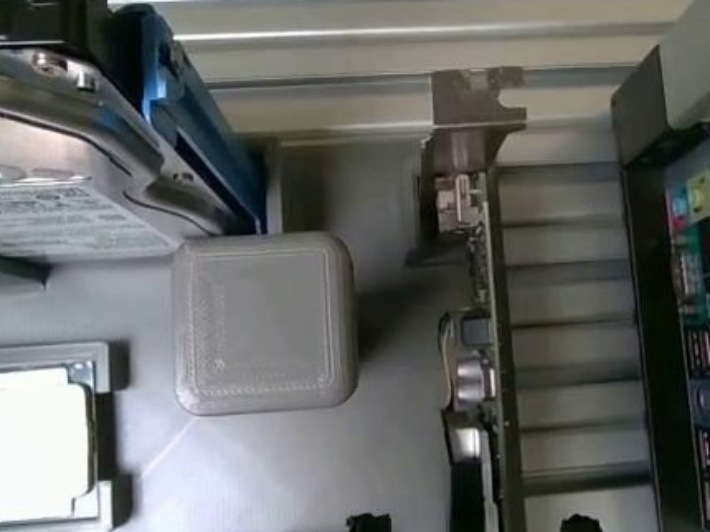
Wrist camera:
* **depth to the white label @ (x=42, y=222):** 18.4 cm
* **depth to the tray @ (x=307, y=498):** 23.7 cm
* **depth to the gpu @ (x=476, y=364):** 16.8 cm
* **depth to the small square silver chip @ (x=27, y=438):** 22.9 cm
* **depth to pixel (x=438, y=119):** 13.0 cm
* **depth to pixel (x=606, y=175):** 25.3 cm
